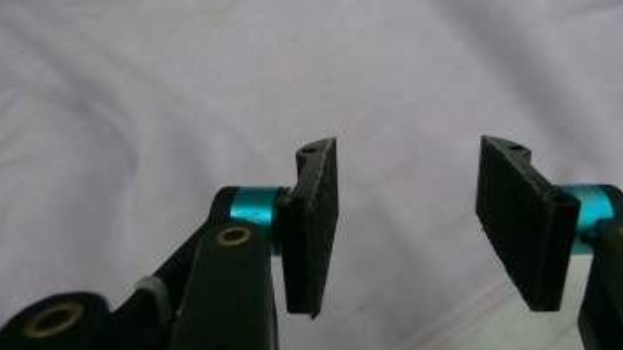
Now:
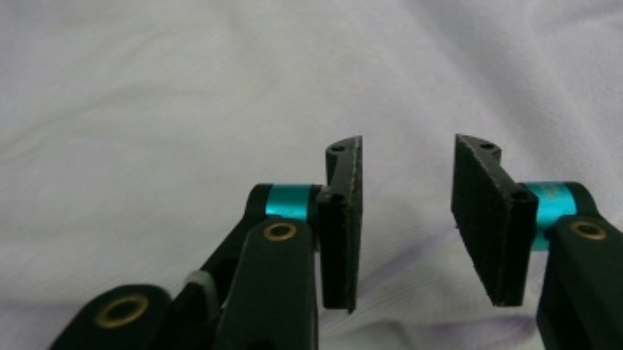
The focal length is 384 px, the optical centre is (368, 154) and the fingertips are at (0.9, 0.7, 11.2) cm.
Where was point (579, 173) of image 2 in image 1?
[589, 148]
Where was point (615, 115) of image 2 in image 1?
[622, 97]
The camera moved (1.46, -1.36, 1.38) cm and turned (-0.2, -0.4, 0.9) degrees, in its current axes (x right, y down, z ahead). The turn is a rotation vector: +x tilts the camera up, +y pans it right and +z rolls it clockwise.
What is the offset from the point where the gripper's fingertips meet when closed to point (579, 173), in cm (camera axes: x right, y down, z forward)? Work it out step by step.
In image 1: (589, 148)
Lens distortion: small
Corrected for the turn = (589, 148) rotated by (0.2, 0.4, -0.9) degrees = (592, 143)
Disparity in y = 143 - 173 = -30 px
Pixels from centre = 143 - 154 = -11 px
Depth = (focal length * move down - pixels from centre * move ahead) / disparity = (384 * (-1.36) - (-11) * 1.38) / (-30) = (-522.24 - (-15.18)) / (-30) = -507.06 / (-30) = 16.9 cm
Right of the camera = (x - centre x) * depth / focal length = (579 - 368) * 16.9 / 384 = 9.3 cm
Down from the camera = (y - centre y) * depth / focal length = (173 - 154) * 16.9 / 384 = 0.8 cm
From the fingertips = (right, down, depth) - fingertips = (9.3, 0.8, 16.9) - (0.9, 0.7, 11.2) = (8.4, 0.1, 5.7) cm
Is that point where the fingertips would close? no
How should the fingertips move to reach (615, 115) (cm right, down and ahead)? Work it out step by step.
In image 1: (622, 97)
Lens distortion: small
Corrected for the turn = (622, 97) rotated by (0.2, 0.4, -0.9) degrees = (625, 91)
Disparity in y = 91 - 115 = -24 px
Pixels from centre = 91 - 154 = -63 px
Depth = (focal length * move down - pixels from centre * move ahead) / disparity = (384 * (-1.36) - (-63) * 1.38) / (-24) = (-522.24 - (-86.94)) / (-24) = -435.3 / (-24) = 18.1 cm
Right of the camera = (x - centre x) * depth / focal length = (615 - 368) * 18.1 / 384 = 11.6 cm
Down from the camera = (y - centre y) * depth / focal length = (115 - 154) * 18.1 / 384 = -1.8 cm
From the fingertips = (right, down, depth) - fingertips = (11.6, -1.8, 18.1) - (0.9, 0.7, 11.2) = (10.7, -2.5, 6.9) cm
Is that point where the fingertips would close? no
